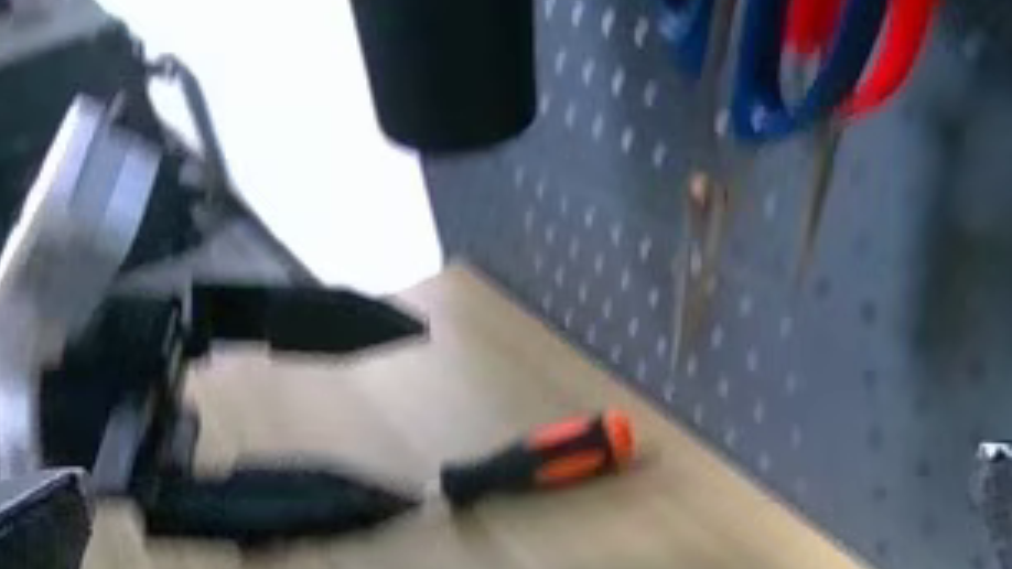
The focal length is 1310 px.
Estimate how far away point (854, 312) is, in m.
0.423
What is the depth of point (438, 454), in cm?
61.6
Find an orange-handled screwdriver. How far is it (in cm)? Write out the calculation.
Pixel: (580, 448)
Edges: (441, 489), (632, 434)
Size in the image = √((632 − 441)² + (489 − 434)²) = 199 px
Actual size ≈ 8.6 cm
Distance = focal length × actual size ÷ size in the image = 1310 × 8.6 ÷ 199 = 56.6 cm
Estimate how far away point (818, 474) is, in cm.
48.8
